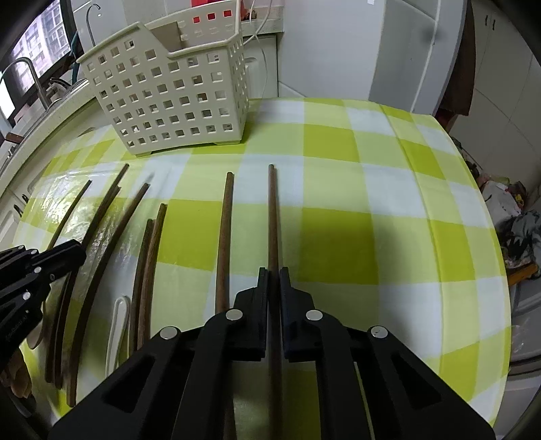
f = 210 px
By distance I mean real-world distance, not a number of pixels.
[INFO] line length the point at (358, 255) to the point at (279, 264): 2.2 in
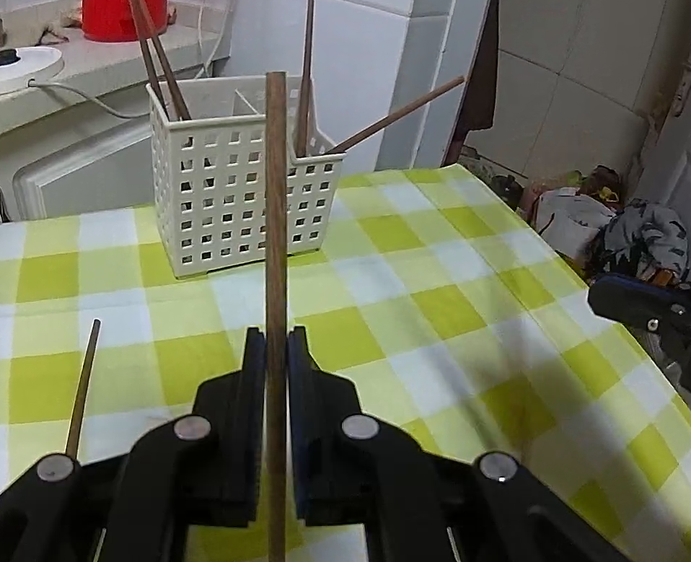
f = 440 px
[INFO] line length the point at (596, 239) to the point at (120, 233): 57.5 in
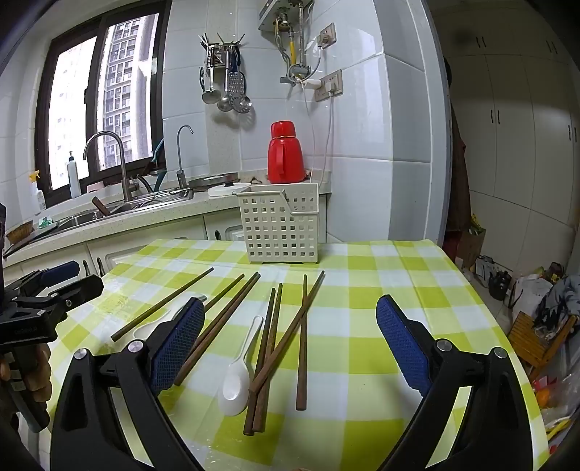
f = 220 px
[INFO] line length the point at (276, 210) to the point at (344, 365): 11.0 in
